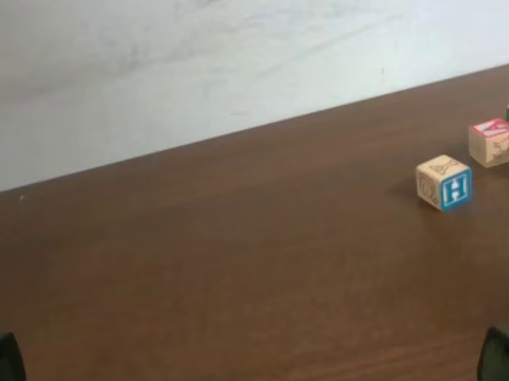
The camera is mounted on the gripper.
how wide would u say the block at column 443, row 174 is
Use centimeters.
4.4 centimeters

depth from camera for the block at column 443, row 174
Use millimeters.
373 millimeters

